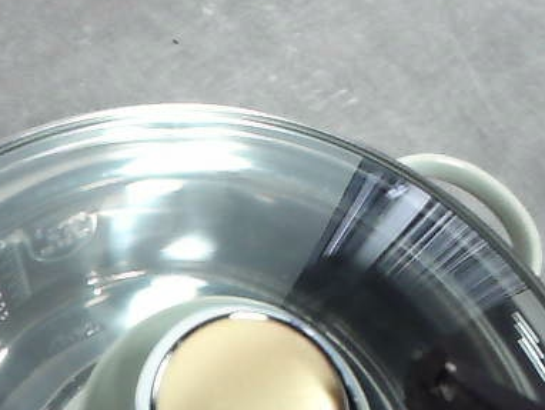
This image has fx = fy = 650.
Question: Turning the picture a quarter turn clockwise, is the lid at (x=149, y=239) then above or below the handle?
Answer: above

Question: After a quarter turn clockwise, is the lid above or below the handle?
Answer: above

